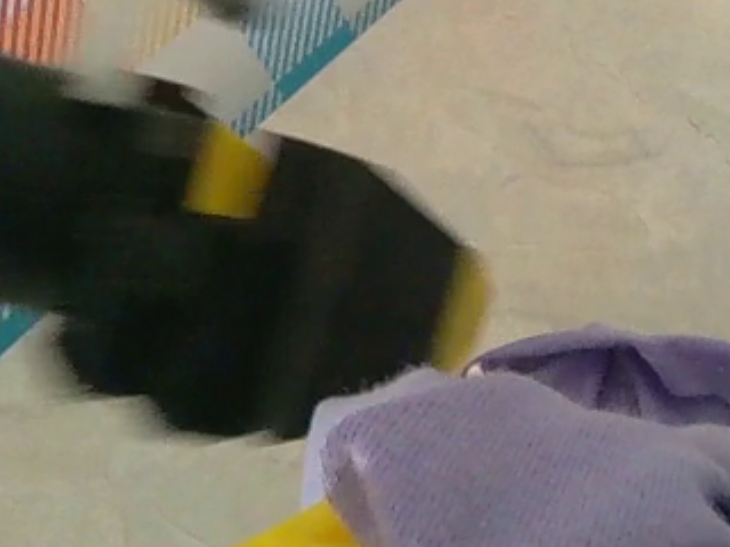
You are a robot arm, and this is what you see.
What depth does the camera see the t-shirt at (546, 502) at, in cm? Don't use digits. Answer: Eight centimetres.
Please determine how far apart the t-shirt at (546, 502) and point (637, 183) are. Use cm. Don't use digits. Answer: Forty-one centimetres.
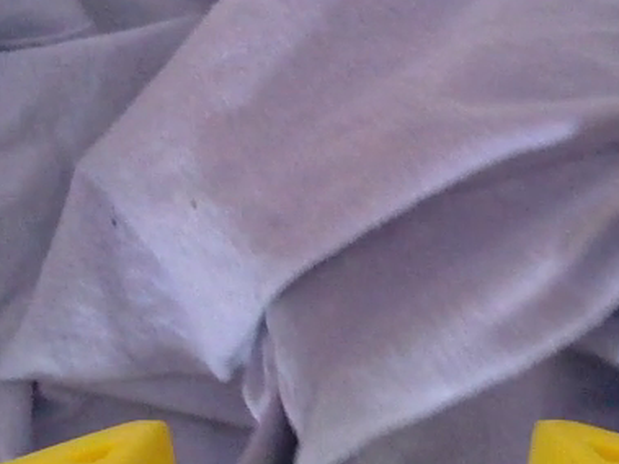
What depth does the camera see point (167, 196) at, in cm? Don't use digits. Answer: Thirteen centimetres.
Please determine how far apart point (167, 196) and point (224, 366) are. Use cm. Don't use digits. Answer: Four centimetres.
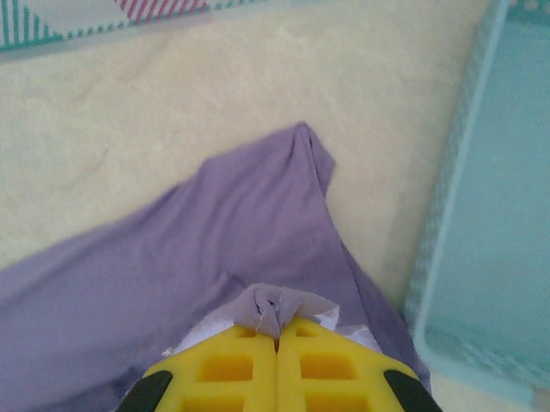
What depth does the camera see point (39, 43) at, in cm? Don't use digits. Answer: Thirty-eight centimetres.
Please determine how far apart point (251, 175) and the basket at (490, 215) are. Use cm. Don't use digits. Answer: Twenty centimetres.
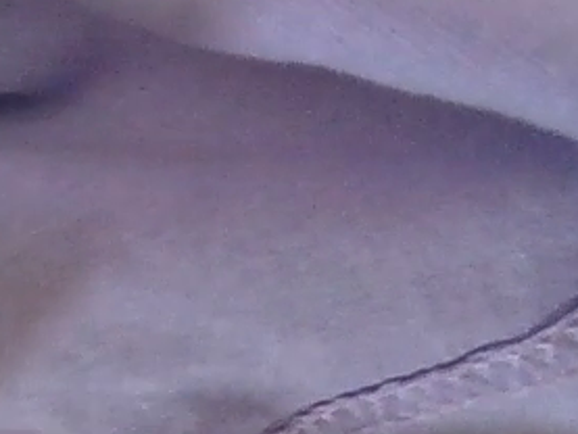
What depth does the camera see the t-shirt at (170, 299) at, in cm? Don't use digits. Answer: Eight centimetres.
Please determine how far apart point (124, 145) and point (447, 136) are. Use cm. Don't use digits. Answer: Three centimetres.
